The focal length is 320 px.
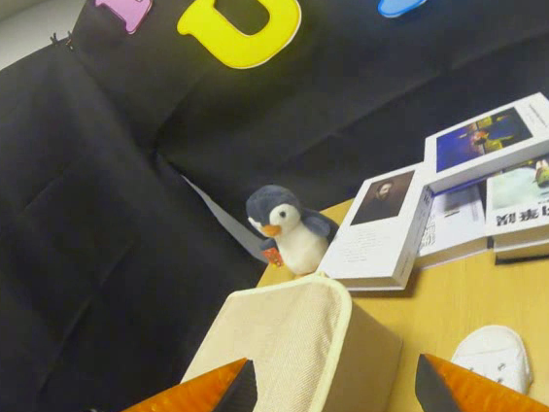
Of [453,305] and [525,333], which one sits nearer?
[525,333]

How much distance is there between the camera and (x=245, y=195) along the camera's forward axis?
1133 mm

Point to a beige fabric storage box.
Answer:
[297, 384]

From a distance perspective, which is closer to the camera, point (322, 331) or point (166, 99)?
point (322, 331)

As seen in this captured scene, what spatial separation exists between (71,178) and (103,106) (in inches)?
14.73

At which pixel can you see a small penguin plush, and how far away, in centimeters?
[289, 229], 60.6 centimeters

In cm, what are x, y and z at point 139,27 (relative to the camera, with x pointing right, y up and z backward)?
(-50.0, 70.3, -85.9)

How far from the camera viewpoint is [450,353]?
28.8 centimetres

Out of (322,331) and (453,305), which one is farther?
(453,305)

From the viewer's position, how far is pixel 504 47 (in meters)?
0.422

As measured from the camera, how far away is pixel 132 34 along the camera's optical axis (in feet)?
2.928

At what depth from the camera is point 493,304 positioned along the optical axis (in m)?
0.296

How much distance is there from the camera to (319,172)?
0.901 meters

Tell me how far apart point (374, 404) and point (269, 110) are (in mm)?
800

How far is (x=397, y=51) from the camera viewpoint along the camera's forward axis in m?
0.563

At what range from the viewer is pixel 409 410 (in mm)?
262

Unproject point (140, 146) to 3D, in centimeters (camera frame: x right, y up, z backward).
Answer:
(-54.1, 27.8, -118.0)

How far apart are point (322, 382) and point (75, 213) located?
1055 mm

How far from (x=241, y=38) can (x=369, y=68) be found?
1.142 feet
